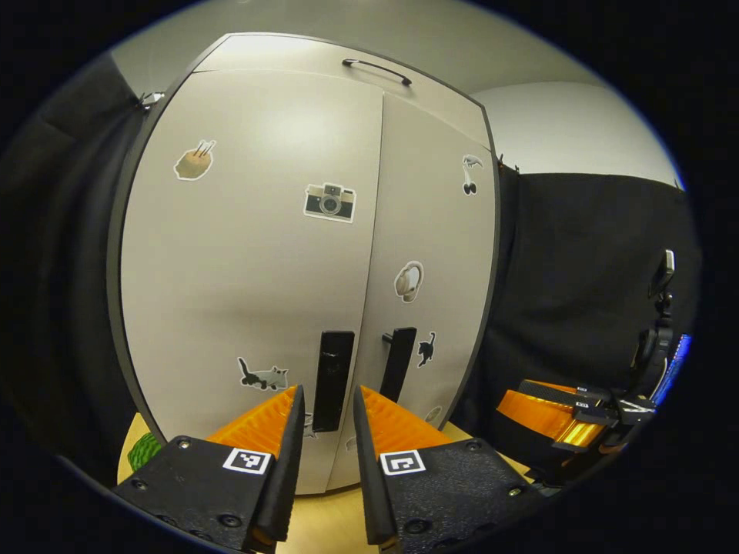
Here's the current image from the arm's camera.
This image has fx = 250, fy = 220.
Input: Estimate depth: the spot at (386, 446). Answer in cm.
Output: 7.8
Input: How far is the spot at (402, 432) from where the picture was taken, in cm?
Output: 9.0
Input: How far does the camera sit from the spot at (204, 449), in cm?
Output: 5.1
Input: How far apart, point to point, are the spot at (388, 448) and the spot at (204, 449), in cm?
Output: 7.1
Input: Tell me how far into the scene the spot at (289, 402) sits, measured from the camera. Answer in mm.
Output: 114
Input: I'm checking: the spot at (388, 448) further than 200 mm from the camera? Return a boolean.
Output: False
